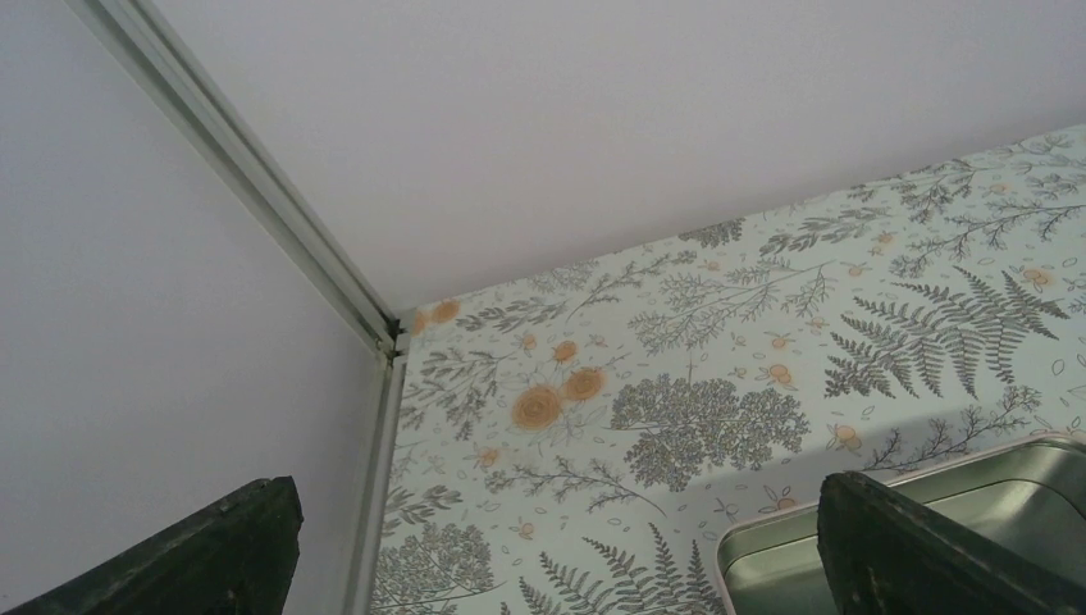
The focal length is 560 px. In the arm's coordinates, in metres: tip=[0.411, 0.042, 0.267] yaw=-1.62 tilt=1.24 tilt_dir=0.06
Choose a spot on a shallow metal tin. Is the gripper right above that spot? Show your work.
Shallow metal tin: pixel (1008, 490)
Going straight down, the gripper lands: below the picture
Offset right in the picture: about 0.172 m
Offset up in the picture: about 0.094 m
Picture right, in the arm's axes = (cos(yaw), sin(yaw)) = (cos(-1.62), sin(-1.62)) = (-0.049, -0.999)
Picture up, in the arm's axes = (-sin(yaw), cos(yaw)) = (0.999, -0.049)
Move = offset right * picture right + offset up * picture up = 0.172 * (-0.049, -0.999) + 0.094 * (0.999, -0.049) = (0.085, -0.176) m
New position = tip + move = (0.411, 0.042) + (0.085, -0.176) = (0.496, -0.134) m
Length of the move = sqrt(0.085^2 + (-0.176)^2) = 0.195 m
Lined up (within 0.02 m)? 0.195 >= 0.02, so no
